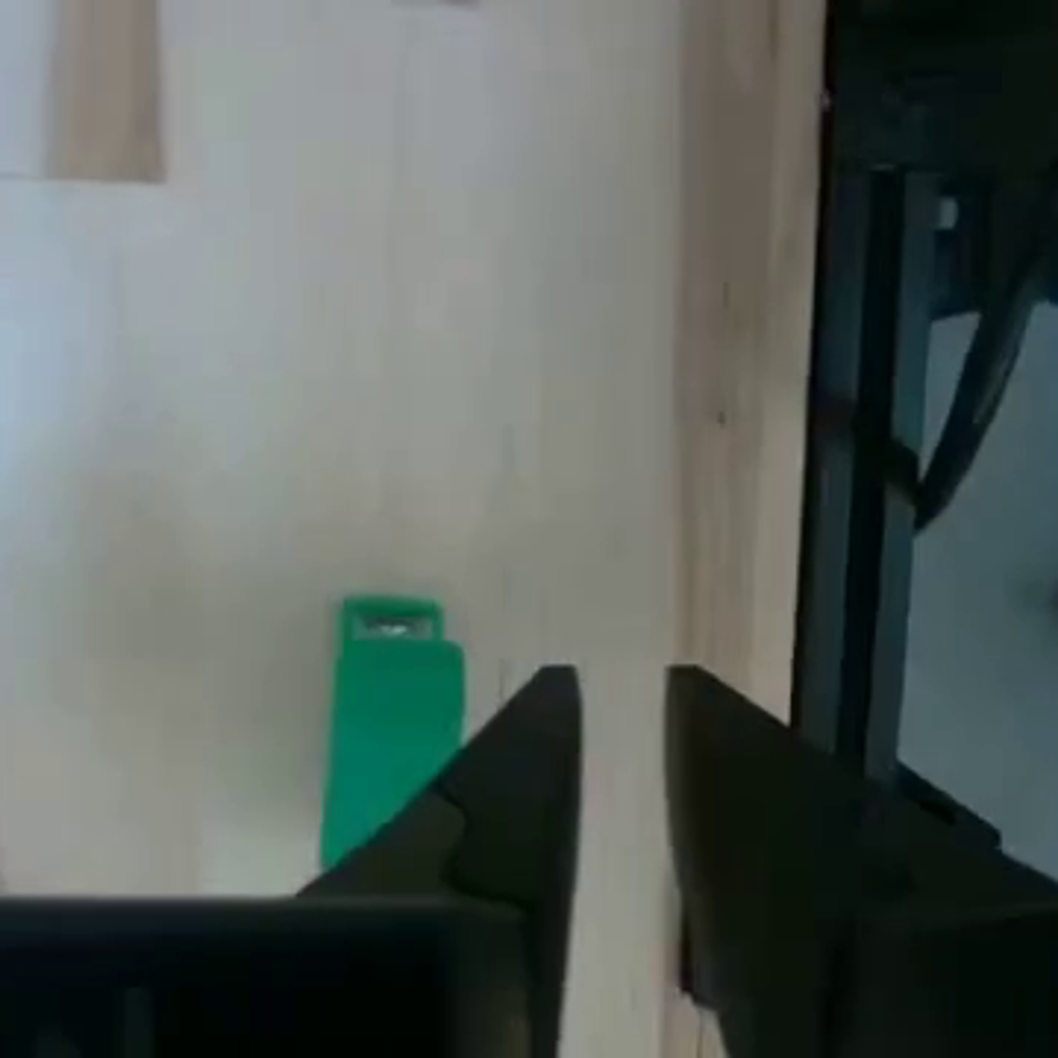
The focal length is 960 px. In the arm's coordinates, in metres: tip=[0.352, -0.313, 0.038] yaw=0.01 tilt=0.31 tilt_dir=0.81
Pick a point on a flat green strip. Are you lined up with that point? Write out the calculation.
Flat green strip: at (392, 733)
Going straight down, the gripper lands at: (541, 621)
Offset right in the image ≈ -0.025 m
Offset up in the image ≈ -0.011 m
Image right, in the arm's axes = (cos(yaw), sin(yaw)) = (cos(0.01), sin(0.01)) = (1.000, 0.010)
Image up, in the arm's axes = (-sin(yaw), cos(yaw)) = (-0.010, 1.000)
Move = offset right × image right + offset up × image up = -0.025 × (1.000, 0.010) + (-0.011) × (-0.010, 1.000) = (-0.025, -0.011) m
Target = tip + move = (0.352, -0.313) + (-0.025, -0.011) = (0.327, -0.324) m
Distance to move = √((-0.025)² + (-0.011)²) = 0.027 m
Lined up (within 0.02 m)? 0.027 ≥ 0.02, so no
